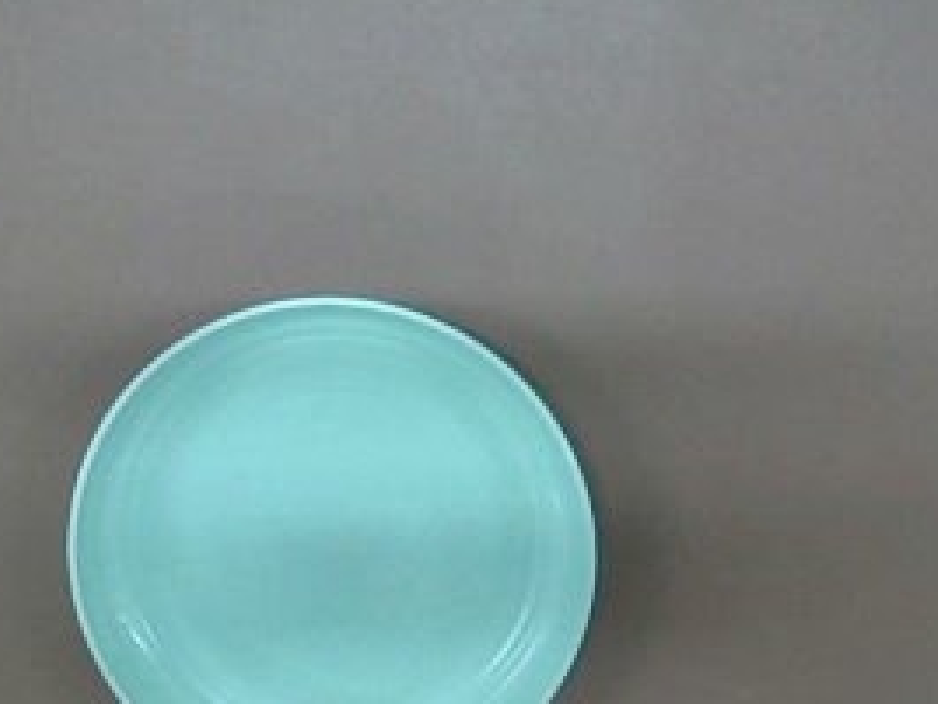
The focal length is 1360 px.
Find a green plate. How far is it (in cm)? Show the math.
Position in the image: (330, 513)
Edge pixels: (71, 553), (593, 553)
Apparent size = 593 − 71 = 522 px
Actual size ≈ 19.6 cm
Depth = focal length × actual size ÷ apparent size = 1360 × 19.6 ÷ 522 = 51.1 cm
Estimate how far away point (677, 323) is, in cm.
52.0
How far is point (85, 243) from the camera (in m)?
0.517
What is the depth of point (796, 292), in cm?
51.8
